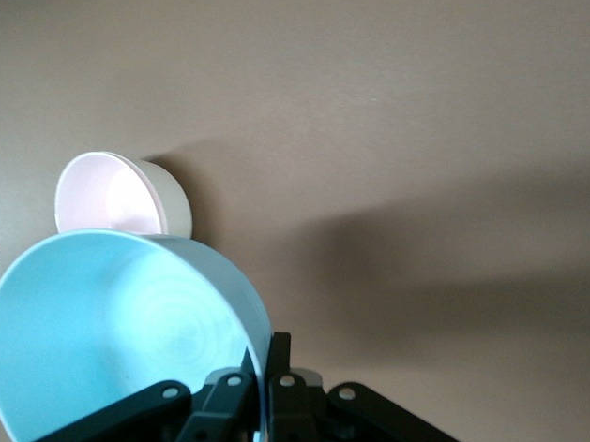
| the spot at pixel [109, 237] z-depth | 5.8 inches |
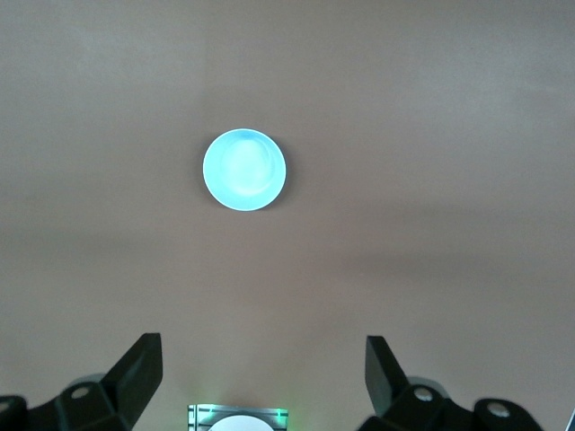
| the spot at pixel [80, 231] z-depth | 22.4 inches |
